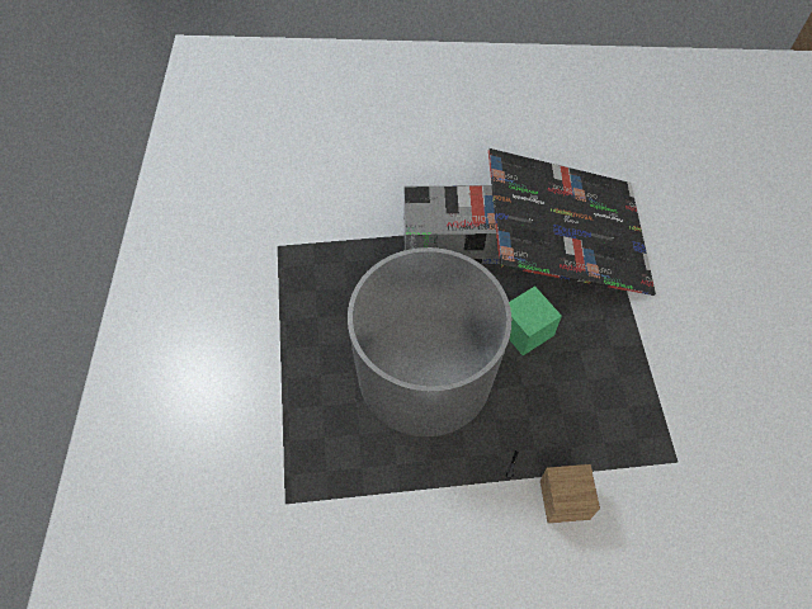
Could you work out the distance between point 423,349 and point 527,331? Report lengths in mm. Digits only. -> 103
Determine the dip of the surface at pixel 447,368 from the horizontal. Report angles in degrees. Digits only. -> 0
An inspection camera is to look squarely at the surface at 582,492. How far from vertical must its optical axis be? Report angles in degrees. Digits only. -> 0
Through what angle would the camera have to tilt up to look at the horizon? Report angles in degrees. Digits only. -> 60
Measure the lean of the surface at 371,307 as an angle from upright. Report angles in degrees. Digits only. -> 2
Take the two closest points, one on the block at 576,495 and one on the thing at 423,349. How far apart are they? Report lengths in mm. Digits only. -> 82
